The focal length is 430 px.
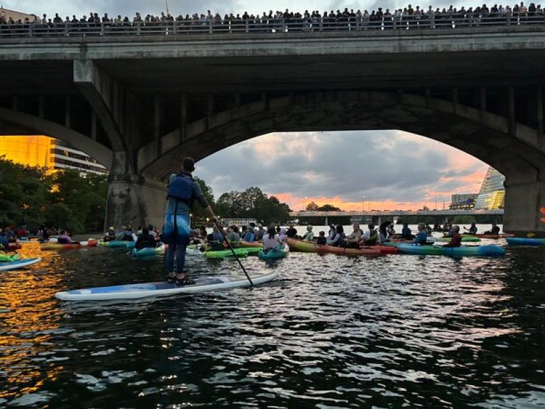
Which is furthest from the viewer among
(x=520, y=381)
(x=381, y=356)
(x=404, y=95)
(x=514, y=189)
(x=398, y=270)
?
(x=514, y=189)

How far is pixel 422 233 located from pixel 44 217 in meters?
41.7

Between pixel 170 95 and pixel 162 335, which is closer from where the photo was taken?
pixel 162 335

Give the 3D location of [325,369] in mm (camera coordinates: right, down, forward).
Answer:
(587, 1828, 4820)

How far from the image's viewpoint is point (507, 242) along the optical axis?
30156 millimetres

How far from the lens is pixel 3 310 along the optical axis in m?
7.86

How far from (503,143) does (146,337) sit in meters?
33.7

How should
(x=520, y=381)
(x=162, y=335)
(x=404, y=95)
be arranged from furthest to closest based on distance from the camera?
(x=404, y=95), (x=162, y=335), (x=520, y=381)

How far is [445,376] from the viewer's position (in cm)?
457

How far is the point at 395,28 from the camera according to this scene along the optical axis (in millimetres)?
24766

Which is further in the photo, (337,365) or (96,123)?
(96,123)

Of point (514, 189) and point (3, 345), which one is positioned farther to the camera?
point (514, 189)

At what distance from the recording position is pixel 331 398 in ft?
13.2

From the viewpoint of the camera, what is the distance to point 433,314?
7496mm

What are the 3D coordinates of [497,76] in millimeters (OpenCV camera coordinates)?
(14753, -8415, 28422)

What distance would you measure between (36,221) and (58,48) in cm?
2669

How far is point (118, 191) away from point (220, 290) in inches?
950

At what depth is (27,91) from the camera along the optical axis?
30844 mm

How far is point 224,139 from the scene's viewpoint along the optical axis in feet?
117

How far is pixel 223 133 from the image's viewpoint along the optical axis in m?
33.6

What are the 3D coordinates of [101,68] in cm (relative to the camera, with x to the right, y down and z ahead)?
(-1032, -822, 2622)

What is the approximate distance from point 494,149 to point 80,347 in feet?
121

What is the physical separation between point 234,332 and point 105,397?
2.49 metres
